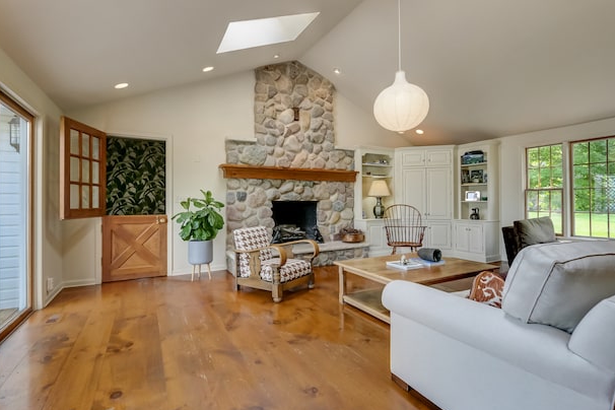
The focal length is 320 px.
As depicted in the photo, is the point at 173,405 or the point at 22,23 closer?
the point at 173,405

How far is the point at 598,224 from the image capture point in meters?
4.55

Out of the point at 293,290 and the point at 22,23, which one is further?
the point at 293,290

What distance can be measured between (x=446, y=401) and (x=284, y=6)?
360cm

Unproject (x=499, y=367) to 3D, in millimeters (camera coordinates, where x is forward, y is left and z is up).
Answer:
(1332, -805, -680)

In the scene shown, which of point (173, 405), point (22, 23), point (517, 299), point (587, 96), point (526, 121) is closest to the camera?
point (517, 299)

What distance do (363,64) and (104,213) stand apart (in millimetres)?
4396

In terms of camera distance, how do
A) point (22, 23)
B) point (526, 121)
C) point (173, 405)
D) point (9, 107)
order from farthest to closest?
point (526, 121), point (9, 107), point (22, 23), point (173, 405)

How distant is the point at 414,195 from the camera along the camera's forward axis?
20.9 ft

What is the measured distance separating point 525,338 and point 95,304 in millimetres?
3991

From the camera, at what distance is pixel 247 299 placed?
3.72m

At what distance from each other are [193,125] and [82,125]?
1545mm

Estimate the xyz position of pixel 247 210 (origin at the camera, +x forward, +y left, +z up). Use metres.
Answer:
(5.38, 1.00, -0.09)

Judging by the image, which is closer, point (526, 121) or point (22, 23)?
point (22, 23)

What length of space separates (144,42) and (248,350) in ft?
9.50

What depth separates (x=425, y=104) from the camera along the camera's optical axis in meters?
2.89

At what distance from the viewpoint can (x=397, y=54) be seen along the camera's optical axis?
4.65 metres

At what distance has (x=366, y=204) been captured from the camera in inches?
261

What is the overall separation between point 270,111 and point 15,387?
4683 mm

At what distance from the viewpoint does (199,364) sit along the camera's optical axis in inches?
88.3

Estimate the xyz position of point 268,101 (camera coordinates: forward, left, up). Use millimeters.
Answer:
(5590, 679, 1805)

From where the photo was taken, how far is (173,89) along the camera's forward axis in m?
4.95

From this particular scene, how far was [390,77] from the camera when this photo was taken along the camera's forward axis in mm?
5139
